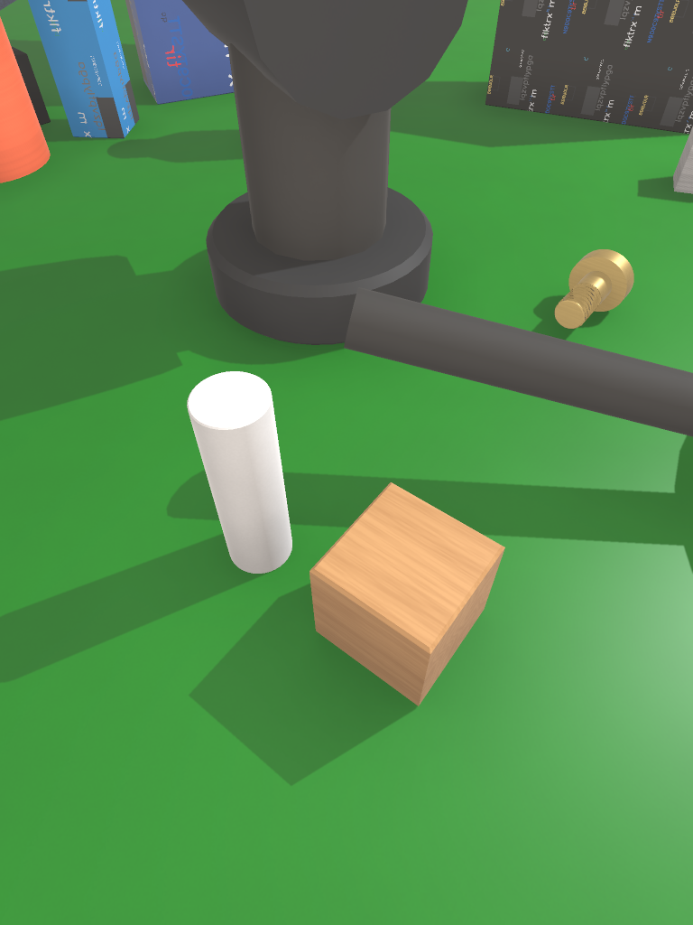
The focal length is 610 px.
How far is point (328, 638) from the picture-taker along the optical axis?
207 mm

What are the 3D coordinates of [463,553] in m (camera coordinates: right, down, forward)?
(0.035, 0.027, 0.182)

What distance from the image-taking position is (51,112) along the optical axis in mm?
517

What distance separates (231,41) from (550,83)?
35.1 cm

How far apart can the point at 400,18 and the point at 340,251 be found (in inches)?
3.87

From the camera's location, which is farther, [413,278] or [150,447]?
[413,278]

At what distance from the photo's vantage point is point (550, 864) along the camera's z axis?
16.7 cm

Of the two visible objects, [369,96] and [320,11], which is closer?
[320,11]

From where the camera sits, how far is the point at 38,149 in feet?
1.454

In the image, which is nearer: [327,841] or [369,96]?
[327,841]

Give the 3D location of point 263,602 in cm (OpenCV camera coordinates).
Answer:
(-3.0, 5.0, 21.9)

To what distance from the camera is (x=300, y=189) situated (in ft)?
0.895

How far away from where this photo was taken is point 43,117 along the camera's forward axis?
49.7 centimetres

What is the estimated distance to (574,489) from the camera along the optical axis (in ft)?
0.822

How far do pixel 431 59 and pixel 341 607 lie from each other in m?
0.211

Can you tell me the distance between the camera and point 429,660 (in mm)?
168

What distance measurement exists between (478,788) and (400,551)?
0.073 metres

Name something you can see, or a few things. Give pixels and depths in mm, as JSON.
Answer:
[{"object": "cylinder", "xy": [244, 467], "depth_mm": 180}, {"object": "bolt", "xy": [595, 287], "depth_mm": 304}]
